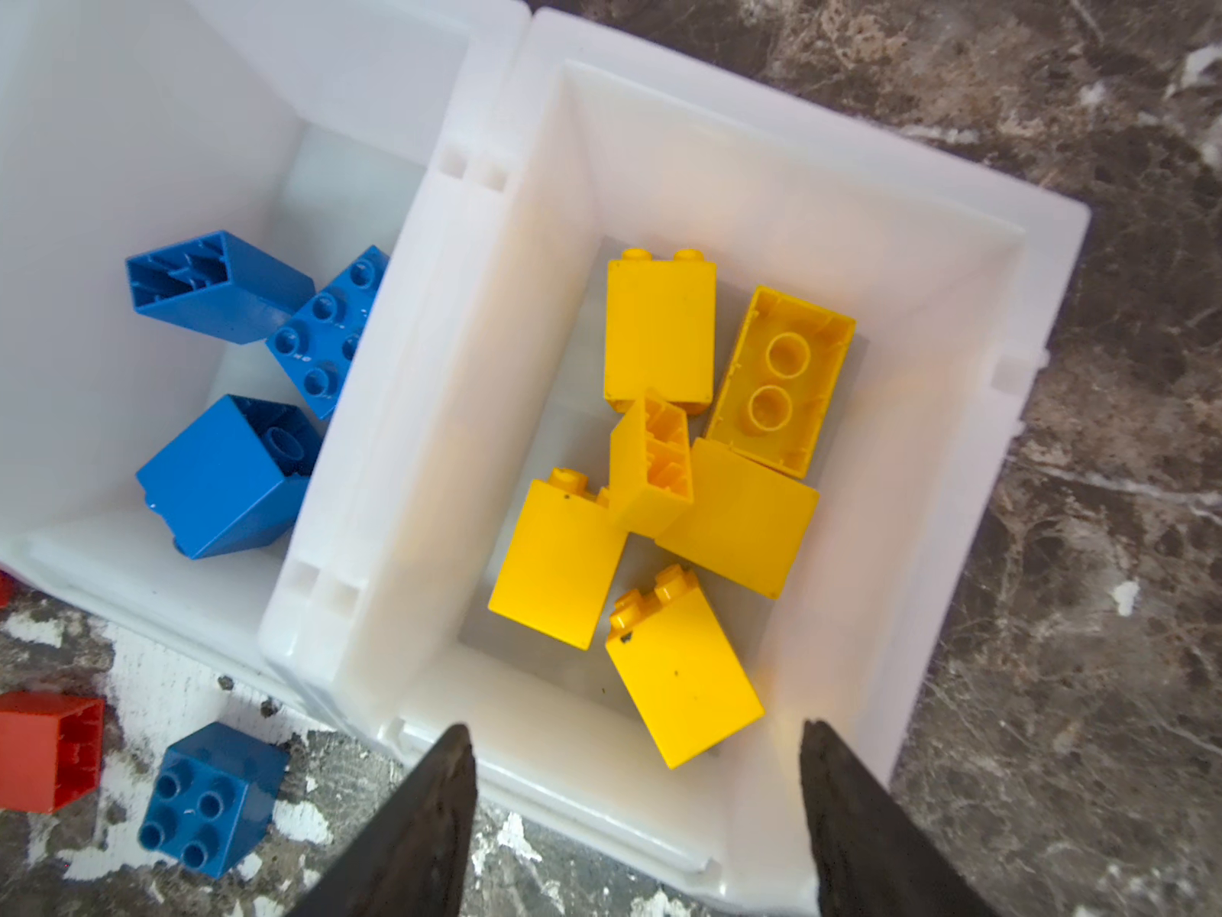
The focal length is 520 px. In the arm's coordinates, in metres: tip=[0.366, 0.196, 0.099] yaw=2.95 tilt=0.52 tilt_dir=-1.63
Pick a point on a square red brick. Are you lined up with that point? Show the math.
Square red brick: at (30, 740)
Going straight down, the gripper lands at: (643, 658)
Offset right in the picture ≈ -0.217 m
Offset up in the picture ≈ -0.037 m
Picture right, in the arm's axes = (cos(yaw), sin(yaw)) = (cos(2.95), sin(2.95)) = (-0.982, 0.190)
Picture up, in the arm's axes = (-sin(yaw), cos(yaw)) = (-0.190, -0.982)
Move = offset right · picture right + offset up · picture up = -0.217 · (-0.982, 0.190) + (-0.037) · (-0.190, -0.982) = (0.220, -0.005) m
Target = tip + move = (0.366, 0.196) + (0.220, -0.005) = (0.586, 0.191) m
Distance to move = √(0.220² + (-0.005)²) = 0.220 m
Lined up (within 0.02 m)? 0.220 ≥ 0.02, so no
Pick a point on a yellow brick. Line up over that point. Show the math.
Yellow brick: at (681, 673)
Going straight down, the gripper lands at: (643, 658)
Offset right in the picture ≈ 0.011 m
Offset up in the picture ≈ -0.004 m
Picture right, in the arm's axes = (cos(yaw), sin(yaw)) = (cos(2.95), sin(2.95)) = (-0.982, 0.190)
Picture up, in the arm's axes = (-sin(yaw), cos(yaw)) = (-0.190, -0.982)
Move = offset right · picture right + offset up · picture up = 0.011 · (-0.982, 0.190) + (-0.004) · (-0.190, -0.982) = (-0.010, 0.006) m
Target = tip + move = (0.366, 0.196) + (-0.010, 0.006) = (0.356, 0.202) m
Distance to move = √((-0.010)² + 0.006²) = 0.012 m
Lined up already (within 0.02 m)? 0.012 < 0.02, so yes
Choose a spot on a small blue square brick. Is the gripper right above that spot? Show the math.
Small blue square brick: at (218, 781)
Going straight down, the gripper lands at: (643, 658)
Offset right in the picture ≈ -0.144 m
Offset up in the picture ≈ -0.046 m
Picture right, in the arm's axes = (cos(yaw), sin(yaw)) = (cos(2.95), sin(2.95)) = (-0.982, 0.190)
Picture up, in the arm's axes = (-sin(yaw), cos(yaw)) = (-0.190, -0.982)
Move = offset right · picture right + offset up · picture up = -0.144 · (-0.982, 0.190) + (-0.046) · (-0.190, -0.982) = (0.150, 0.018) m
Target = tip + move = (0.366, 0.196) + (0.150, 0.018) = (0.516, 0.214) m
Distance to move = √(0.150² + 0.018²) = 0.151 m
Lined up (within 0.02 m)? 0.151 ≥ 0.02, so no
